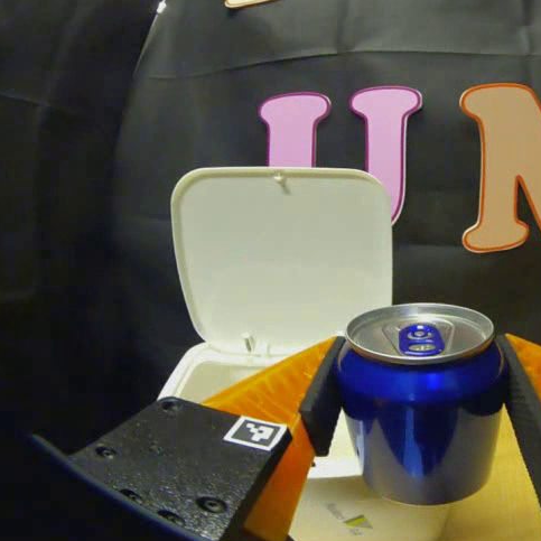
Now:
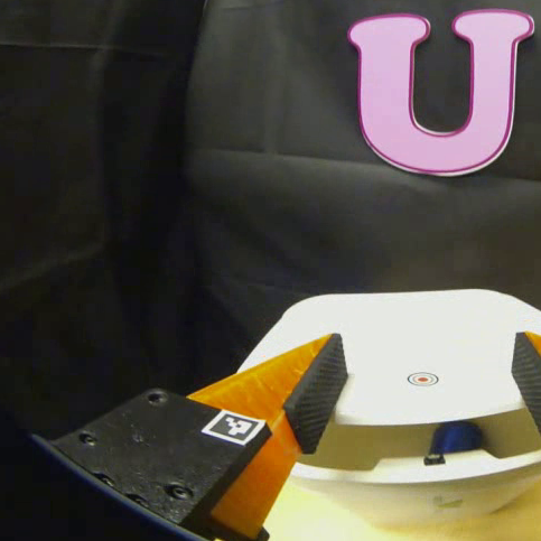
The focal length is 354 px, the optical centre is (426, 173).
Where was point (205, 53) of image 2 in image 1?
[132, 119]
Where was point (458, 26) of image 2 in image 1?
[355, 103]
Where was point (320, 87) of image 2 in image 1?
[232, 160]
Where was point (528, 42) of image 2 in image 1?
[416, 115]
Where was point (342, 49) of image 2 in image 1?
[253, 126]
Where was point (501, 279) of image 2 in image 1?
hidden
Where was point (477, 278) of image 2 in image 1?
hidden
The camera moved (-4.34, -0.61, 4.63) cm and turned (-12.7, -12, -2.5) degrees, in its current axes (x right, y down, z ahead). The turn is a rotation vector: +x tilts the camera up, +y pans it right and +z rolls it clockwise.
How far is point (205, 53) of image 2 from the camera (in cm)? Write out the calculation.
Match in image 1: (132, 119)
Lens distortion: too large to triangulate
Estimated depth: about 64.7 cm
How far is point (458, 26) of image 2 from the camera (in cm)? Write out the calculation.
Match in image 1: (355, 103)
Lens distortion: too large to triangulate
Estimated depth: about 49.7 cm
